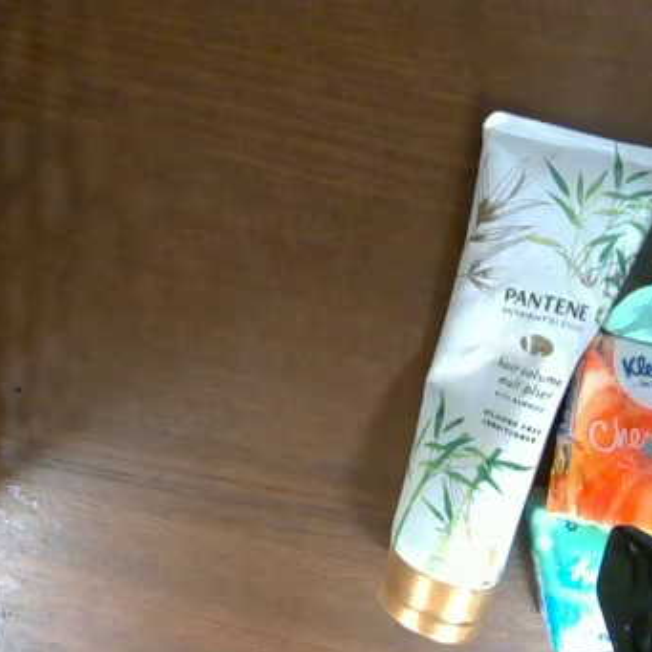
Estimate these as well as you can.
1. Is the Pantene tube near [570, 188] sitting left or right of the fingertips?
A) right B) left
A
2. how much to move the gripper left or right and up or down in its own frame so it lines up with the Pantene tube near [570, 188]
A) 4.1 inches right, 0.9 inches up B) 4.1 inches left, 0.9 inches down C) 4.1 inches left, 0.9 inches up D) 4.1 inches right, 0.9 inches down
A
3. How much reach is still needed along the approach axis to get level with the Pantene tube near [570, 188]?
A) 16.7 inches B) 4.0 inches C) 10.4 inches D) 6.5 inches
D
